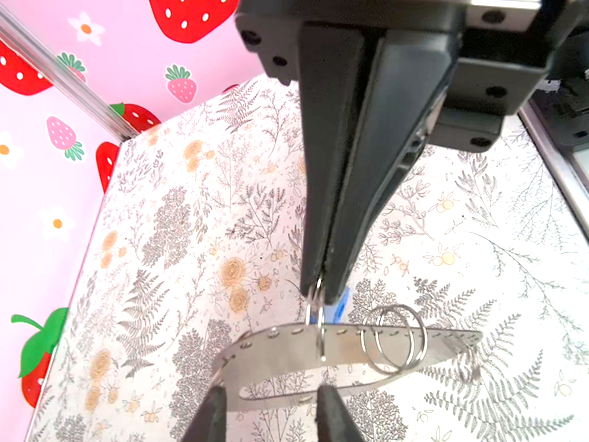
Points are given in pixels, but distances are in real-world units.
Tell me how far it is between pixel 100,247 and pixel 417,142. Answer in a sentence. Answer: distance from pixel 100,247 to pixel 417,142 is roughly 64.9 centimeters
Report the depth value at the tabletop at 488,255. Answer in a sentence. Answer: The depth of the tabletop at 488,255 is 34.2 centimeters.
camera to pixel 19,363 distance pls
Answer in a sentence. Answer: The camera depth at pixel 19,363 is 53.0 centimeters.
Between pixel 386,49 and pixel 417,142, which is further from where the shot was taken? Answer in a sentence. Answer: For pixel 417,142 versus pixel 386,49, the deeper object is pixel 417,142.
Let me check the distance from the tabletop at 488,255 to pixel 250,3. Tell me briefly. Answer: Straight-line distance, the tabletop at 488,255 to pixel 250,3: 32.0 centimeters.
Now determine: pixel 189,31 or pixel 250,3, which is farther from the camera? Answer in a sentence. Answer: Seen from the camera, of pixel 189,31 and pixel 250,3 the further one is pixel 189,31.
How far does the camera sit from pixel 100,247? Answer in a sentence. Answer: The estimated depth of pixel 100,247 from the camera is 62.8 centimeters.
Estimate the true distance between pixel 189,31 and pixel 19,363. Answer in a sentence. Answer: The Euclidean distance from pixel 189,31 to pixel 19,363 measures 61.1 centimeters.
